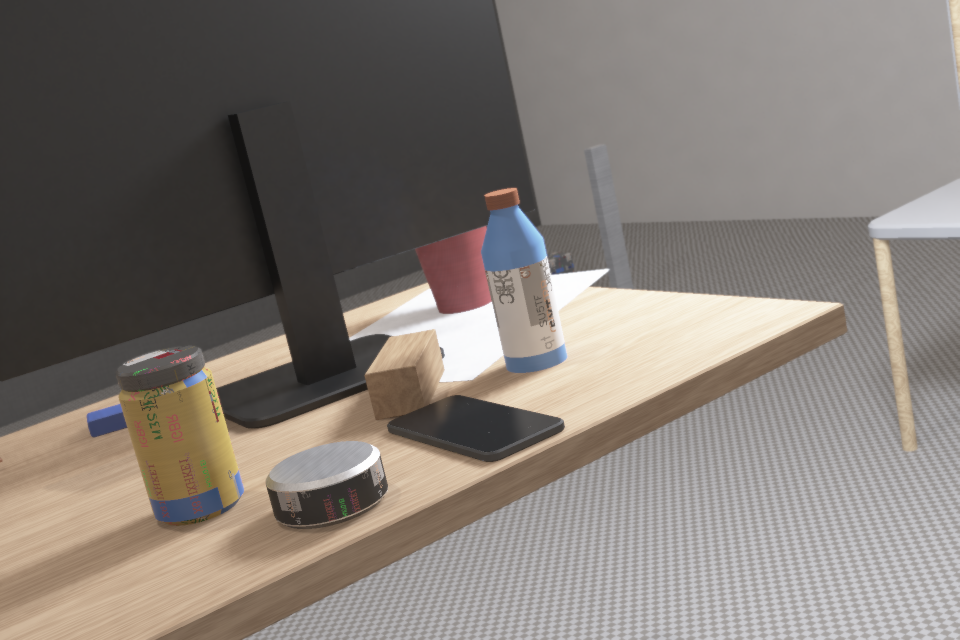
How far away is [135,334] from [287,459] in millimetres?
299

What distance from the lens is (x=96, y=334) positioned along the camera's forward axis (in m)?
1.114

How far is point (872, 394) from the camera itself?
8.976 feet

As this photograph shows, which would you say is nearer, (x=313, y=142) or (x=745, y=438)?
(x=313, y=142)

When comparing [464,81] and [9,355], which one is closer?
[9,355]

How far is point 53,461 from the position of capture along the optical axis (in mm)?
1172

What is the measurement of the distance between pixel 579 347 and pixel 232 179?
0.368 m

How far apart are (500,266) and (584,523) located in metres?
1.390

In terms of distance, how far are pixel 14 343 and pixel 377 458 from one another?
0.398 metres

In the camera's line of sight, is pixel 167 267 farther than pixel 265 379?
No

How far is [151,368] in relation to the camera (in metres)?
0.894

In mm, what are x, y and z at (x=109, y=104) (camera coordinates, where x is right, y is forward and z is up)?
(-334, 1102, 194)

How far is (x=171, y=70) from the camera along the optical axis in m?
1.128

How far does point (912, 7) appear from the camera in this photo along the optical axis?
409.5cm

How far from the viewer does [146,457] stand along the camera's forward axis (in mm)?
909

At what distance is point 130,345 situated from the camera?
4.503m

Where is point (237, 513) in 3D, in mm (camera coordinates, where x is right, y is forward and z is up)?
(-183, 923, -146)
